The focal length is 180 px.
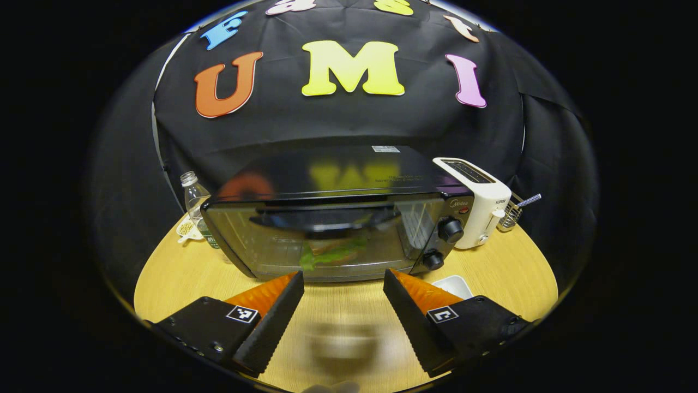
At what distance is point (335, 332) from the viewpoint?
177 mm

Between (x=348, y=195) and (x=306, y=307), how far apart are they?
8.24 inches

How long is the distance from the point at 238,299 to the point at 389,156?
0.28 metres

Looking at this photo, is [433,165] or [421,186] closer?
[421,186]

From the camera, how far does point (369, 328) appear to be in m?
0.18

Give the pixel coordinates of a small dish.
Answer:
(185, 229)

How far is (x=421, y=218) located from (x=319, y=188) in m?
0.11

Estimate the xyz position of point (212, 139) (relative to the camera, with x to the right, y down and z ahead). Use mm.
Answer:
(-468, -243, 435)

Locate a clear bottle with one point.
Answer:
[193, 202]

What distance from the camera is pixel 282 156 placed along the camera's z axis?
10.96 inches

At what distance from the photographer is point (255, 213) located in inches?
6.18

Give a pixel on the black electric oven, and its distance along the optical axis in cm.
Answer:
(338, 180), 18.3 cm

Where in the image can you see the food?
(332, 251)

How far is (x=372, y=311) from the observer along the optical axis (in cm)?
20.8

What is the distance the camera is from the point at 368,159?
0.817 ft

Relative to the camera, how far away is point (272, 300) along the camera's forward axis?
0.299 ft

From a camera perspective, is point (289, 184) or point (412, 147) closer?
point (289, 184)

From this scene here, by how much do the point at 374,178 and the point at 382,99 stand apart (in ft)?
1.43

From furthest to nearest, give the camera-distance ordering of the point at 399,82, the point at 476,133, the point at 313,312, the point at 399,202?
the point at 476,133 > the point at 399,82 > the point at 313,312 > the point at 399,202

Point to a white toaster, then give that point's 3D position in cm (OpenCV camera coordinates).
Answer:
(480,202), at (21.9, 0.2, 22.6)

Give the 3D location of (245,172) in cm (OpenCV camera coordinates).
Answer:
(-14.7, -4.6, 21.9)

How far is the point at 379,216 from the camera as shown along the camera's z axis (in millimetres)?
169

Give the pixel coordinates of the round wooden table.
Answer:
[507,273]
